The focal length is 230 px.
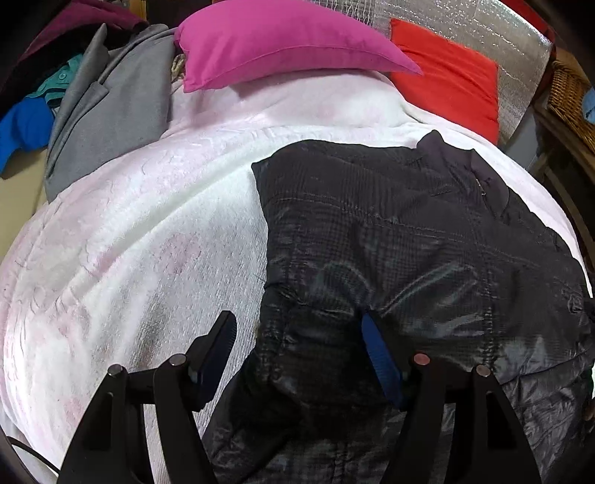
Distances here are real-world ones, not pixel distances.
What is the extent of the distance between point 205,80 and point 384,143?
261mm

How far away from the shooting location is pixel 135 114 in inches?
9.91

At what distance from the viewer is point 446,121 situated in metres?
0.375

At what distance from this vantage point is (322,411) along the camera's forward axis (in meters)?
0.087

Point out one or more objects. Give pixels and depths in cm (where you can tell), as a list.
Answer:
- wicker basket (569, 97)
- black quilted jacket (409, 242): 12.6 cm
- grey coat (111, 104)
- silver foil sheet (483, 26)
- red cushion (453, 77)
- white bedspread (148, 242): 16.5 cm

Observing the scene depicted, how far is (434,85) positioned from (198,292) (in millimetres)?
713

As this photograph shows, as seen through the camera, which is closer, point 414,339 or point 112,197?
point 414,339

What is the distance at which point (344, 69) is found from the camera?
0.296 metres

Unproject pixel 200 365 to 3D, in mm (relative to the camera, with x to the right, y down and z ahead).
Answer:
(-34, 39, 69)

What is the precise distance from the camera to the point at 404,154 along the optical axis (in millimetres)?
230

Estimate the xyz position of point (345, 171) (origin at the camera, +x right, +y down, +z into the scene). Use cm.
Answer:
(3.6, -6.3, 15.9)

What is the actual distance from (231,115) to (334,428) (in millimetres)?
405

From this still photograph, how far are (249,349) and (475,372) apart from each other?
0.399 feet

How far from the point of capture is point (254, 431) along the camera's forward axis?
0.281ft

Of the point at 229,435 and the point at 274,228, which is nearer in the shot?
the point at 229,435

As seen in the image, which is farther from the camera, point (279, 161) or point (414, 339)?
point (279, 161)

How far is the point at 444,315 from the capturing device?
0.100 metres

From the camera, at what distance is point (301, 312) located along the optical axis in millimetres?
106
